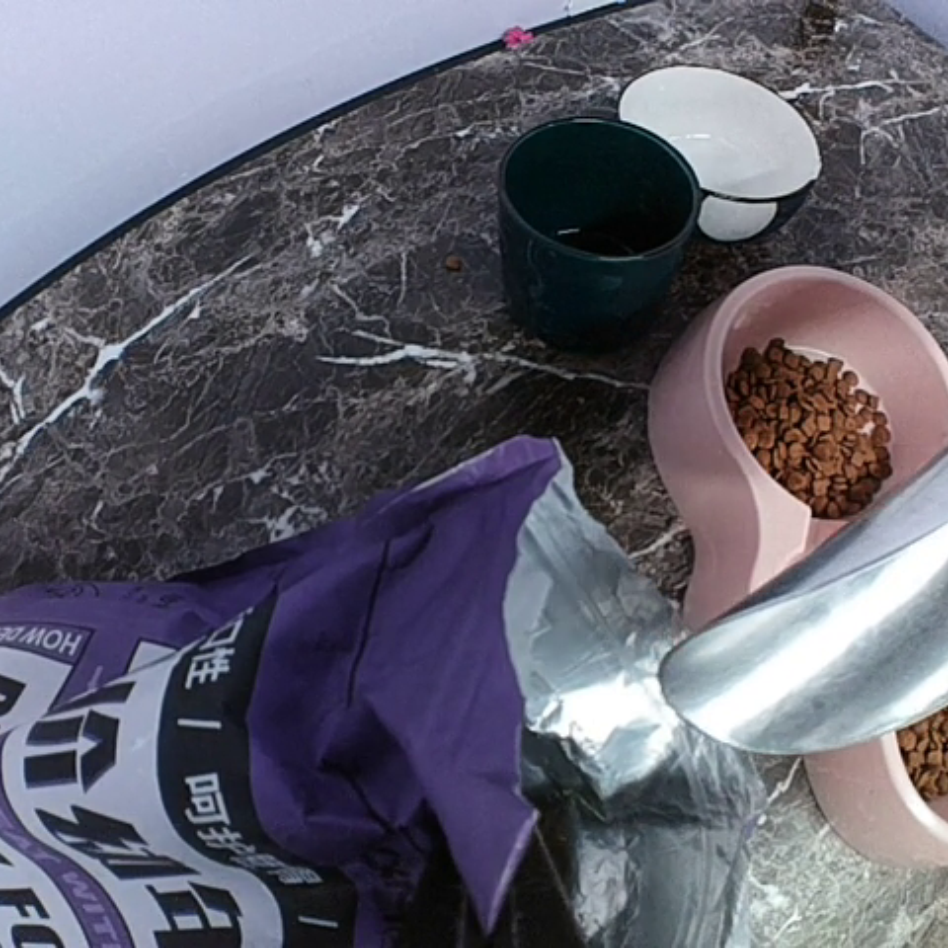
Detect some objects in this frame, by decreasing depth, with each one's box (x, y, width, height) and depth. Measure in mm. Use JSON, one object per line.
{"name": "white bowl", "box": [620, 67, 202, 176], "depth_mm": 334}
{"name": "dark green cup", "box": [500, 118, 201, 234], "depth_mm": 330}

